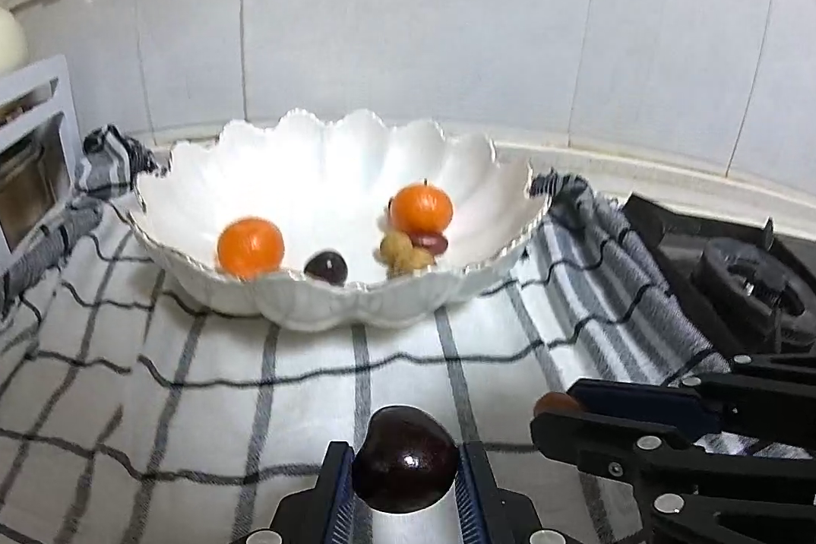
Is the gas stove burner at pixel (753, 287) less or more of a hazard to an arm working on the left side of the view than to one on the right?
Less
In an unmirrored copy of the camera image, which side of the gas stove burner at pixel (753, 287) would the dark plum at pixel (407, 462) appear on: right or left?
Left
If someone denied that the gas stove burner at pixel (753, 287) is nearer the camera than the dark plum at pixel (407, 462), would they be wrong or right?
Right
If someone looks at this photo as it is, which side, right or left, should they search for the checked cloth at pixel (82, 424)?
Left
